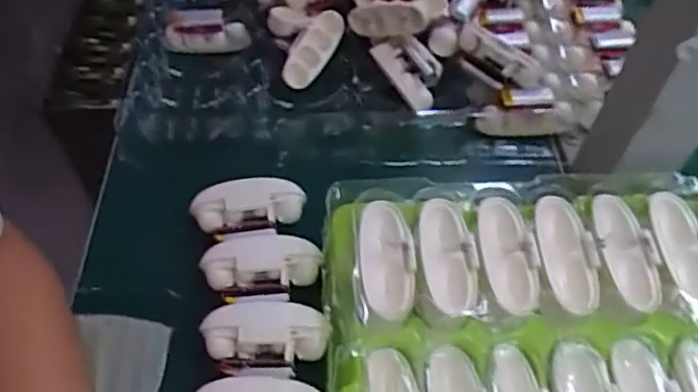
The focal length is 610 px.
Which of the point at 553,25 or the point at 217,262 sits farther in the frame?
the point at 553,25

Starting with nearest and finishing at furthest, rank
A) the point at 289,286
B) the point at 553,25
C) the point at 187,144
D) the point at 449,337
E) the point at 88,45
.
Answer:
the point at 449,337 < the point at 289,286 < the point at 187,144 < the point at 553,25 < the point at 88,45

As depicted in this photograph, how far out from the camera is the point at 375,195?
1.081ft

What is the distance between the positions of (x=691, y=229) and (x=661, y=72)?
9.0 cm

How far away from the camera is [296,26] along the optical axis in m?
0.435

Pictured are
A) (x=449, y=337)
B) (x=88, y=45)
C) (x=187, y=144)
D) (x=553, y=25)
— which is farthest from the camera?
(x=88, y=45)

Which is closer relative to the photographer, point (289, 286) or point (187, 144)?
point (289, 286)

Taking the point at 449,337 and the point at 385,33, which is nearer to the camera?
the point at 449,337

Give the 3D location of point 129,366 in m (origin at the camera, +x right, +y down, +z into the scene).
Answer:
(-0.115, 0.089, 0.315)

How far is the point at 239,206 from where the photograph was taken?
35.6 centimetres

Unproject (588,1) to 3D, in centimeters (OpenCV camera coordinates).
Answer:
(18.6, -15.2, 49.0)

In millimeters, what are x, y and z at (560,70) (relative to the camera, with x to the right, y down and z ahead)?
(150, -89, 442)

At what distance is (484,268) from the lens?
1.008 feet

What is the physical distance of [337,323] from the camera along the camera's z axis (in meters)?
0.305

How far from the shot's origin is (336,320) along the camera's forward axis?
30.6 cm

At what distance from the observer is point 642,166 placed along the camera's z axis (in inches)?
13.46

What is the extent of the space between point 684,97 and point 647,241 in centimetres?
7.4

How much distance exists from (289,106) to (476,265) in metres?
0.182

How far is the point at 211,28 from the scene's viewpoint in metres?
0.456

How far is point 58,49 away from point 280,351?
1191 millimetres

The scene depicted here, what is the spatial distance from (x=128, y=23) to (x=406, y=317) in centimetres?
124.4

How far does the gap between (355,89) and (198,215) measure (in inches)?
5.48

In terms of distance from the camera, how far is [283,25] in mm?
430
